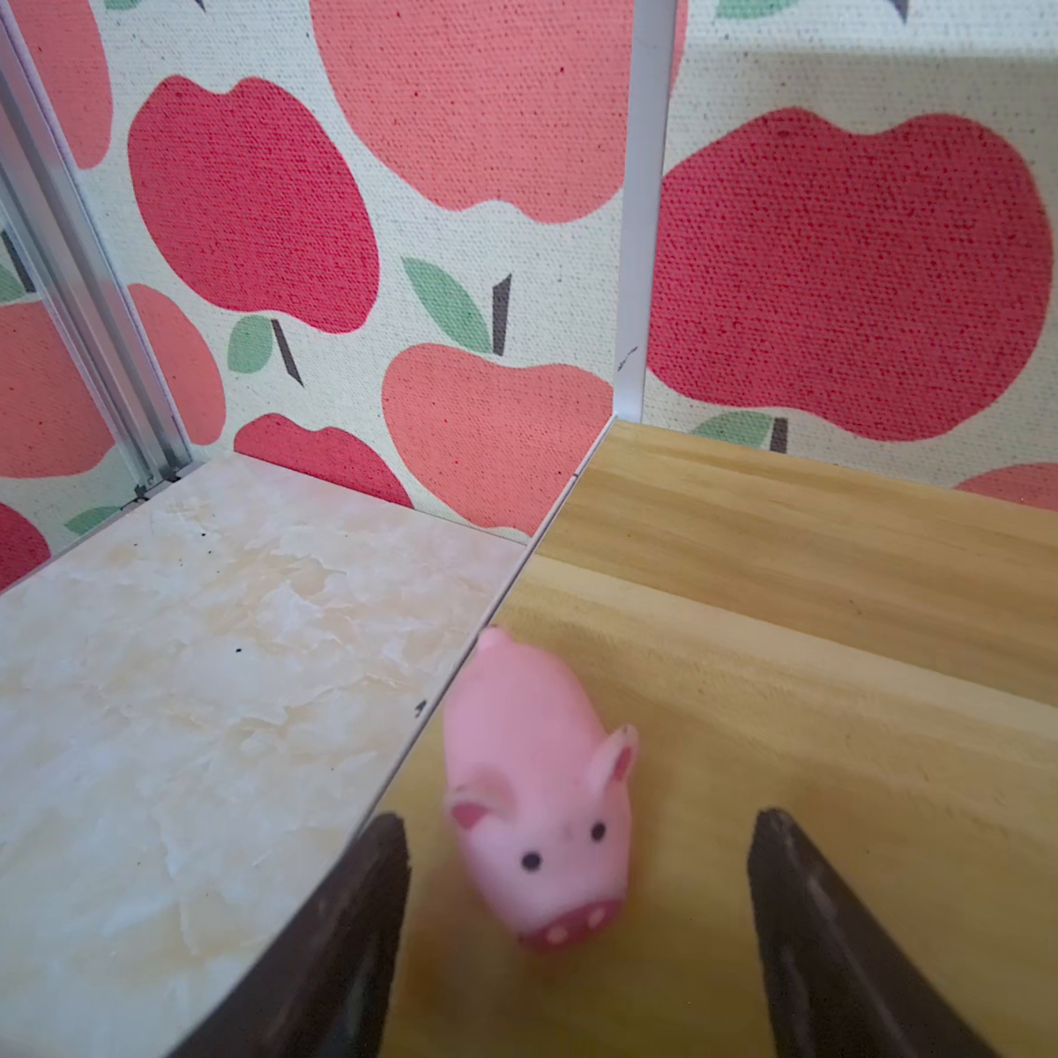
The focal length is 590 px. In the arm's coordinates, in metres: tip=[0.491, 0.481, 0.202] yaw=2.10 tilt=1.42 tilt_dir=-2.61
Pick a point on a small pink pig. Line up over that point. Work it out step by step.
Small pink pig: pixel (537, 769)
Going straight down, the gripper lands at: (569, 841)
Gap right in the picture ≈ -0.005 m
Gap up in the picture ≈ 0.009 m
Picture right, in the arm's axes = (cos(yaw), sin(yaw)) = (cos(2.10), sin(2.10)) = (-0.505, 0.863)
Picture up, in the arm's axes = (-sin(yaw), cos(yaw)) = (-0.863, -0.505)
Move = gap right · picture right + gap up · picture up = -0.005 · (-0.505, 0.863) + 0.009 · (-0.863, -0.505) = (-0.005, -0.009) m
Target = tip + move = (0.491, 0.481) + (-0.005, -0.009) = (0.486, 0.472) m
Length of the move = √((-0.005)² + (-0.009)²) = 0.010 m
Lined up to begin with (within 0.02 m)? 0.010 < 0.02, so yes
